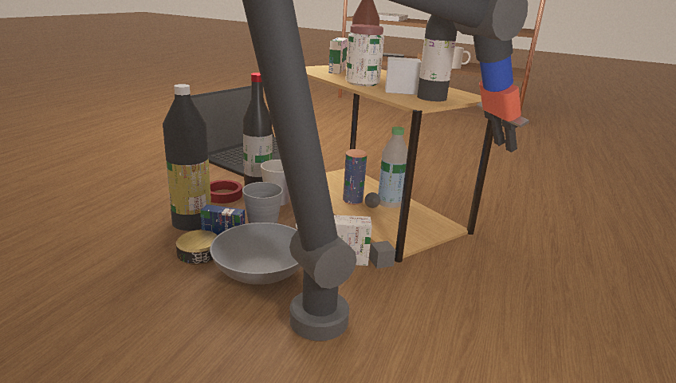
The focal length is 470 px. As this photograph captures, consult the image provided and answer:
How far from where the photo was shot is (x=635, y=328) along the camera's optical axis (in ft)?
2.70

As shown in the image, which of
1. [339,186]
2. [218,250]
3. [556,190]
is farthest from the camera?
[556,190]

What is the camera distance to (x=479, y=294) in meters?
0.89

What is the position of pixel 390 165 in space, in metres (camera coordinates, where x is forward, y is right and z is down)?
(1.148, 0.128, -0.063)

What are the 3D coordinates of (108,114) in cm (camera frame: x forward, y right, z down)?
(182.7, -89.1, -29.9)

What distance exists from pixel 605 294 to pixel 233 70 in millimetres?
2410

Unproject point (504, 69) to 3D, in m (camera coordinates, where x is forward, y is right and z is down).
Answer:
(0.752, 0.266, -0.195)

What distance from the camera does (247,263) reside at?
3.046 ft

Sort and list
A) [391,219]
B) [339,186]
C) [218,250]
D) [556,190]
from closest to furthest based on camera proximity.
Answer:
1. [218,250]
2. [391,219]
3. [339,186]
4. [556,190]

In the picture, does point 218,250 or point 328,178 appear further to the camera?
point 328,178

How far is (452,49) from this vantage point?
35.36 inches

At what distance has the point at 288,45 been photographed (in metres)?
0.54

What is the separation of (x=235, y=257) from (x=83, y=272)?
0.913ft

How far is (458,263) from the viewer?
3.222ft

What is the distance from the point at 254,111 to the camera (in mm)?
1180

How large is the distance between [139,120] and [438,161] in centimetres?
112.0

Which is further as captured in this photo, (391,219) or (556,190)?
(556,190)

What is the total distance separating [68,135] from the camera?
157.7 cm

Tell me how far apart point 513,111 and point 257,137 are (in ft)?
2.12

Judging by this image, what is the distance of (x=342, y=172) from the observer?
1392mm

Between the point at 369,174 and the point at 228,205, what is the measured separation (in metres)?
0.45

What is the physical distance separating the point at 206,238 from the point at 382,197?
1.498 ft
